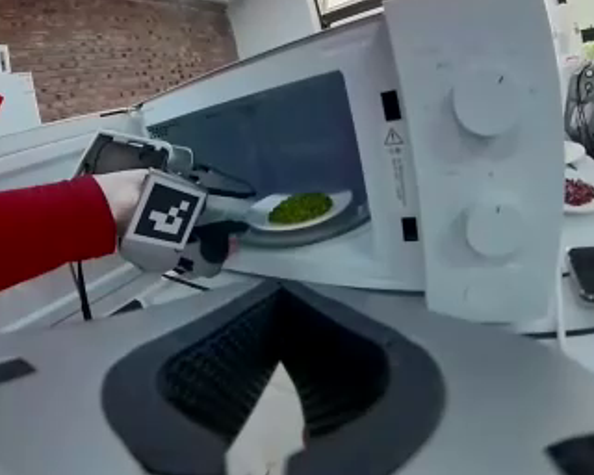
Q1. How far is the surface at (x=409, y=108) located from the surface at (x=117, y=38)?
A: 121.8 cm B: 249.0 cm
A1. B

Q2. The surface at (x=130, y=30) to the surface at (x=511, y=192), how far?
A: 1229.5 cm B: 569.0 cm C: 263.4 cm
A2. C

Q3. Which one is more distant from the lens: the surface at (x=511, y=192) or the surface at (x=117, y=38)?
A: the surface at (x=511, y=192) B: the surface at (x=117, y=38)
A3. B

Q4. Checking: how far is the surface at (x=160, y=186) from my camera right now?
A: 7.6 cm B: 12.0 cm C: 29.5 cm D: 18.8 cm
A4. D

Q5. What's the depth to the surface at (x=127, y=275)?
A: 66.9 cm B: 33.4 cm
A5. B

Q6. Tell me how far into the scene the surface at (x=104, y=240) sits, measured from the camera.
A: 20.0 cm B: 36.8 cm
A6. A

Q7. Where along the depth axis is the surface at (x=130, y=30), counting from the camera?
A: 77.5 cm B: 162.3 cm
A7. B

